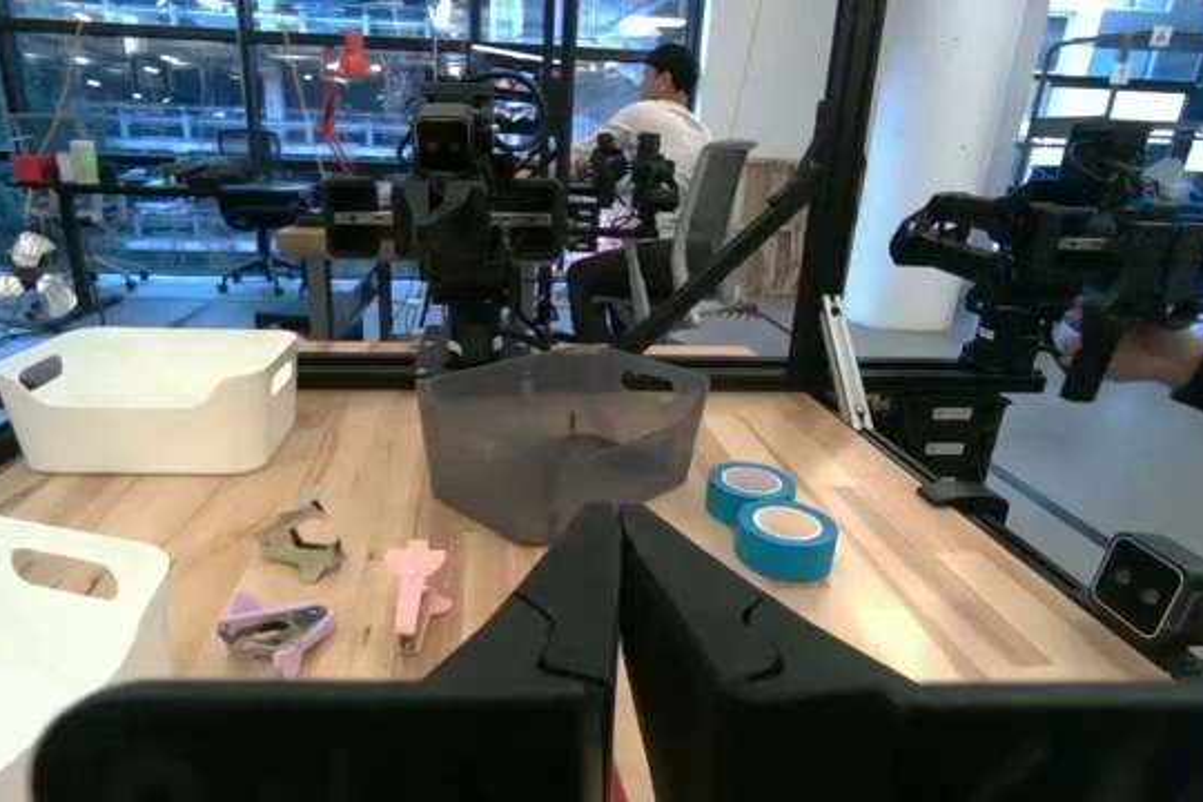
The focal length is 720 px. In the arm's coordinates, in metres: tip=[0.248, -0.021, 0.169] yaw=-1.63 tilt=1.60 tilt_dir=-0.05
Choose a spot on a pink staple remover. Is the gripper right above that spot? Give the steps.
Pink staple remover: at (417, 560)
Going straight down, the gripper lands: below the image
Error right in the image ≈ -0.079 m
Error up in the image ≈ 0.238 m
Image right, in the arm's axes = (cos(yaw), sin(yaw)) = (cos(-1.63), sin(-1.63)) = (-0.059, -0.998)
Image up, in the arm's axes = (-sin(yaw), cos(yaw)) = (0.998, -0.059)
Move = error right × image right + error up × image up = -0.079 × (-0.059, -0.998) + 0.238 × (0.998, -0.059) = (0.242, 0.065) m
Goal = tip + move = (0.248, -0.021) + (0.242, 0.065) = (0.490, 0.044) m
Length of the move = √(0.242² + 0.065²) = 0.251 m
Lined up (within 0.02 m)? 0.251 ≥ 0.02, so no
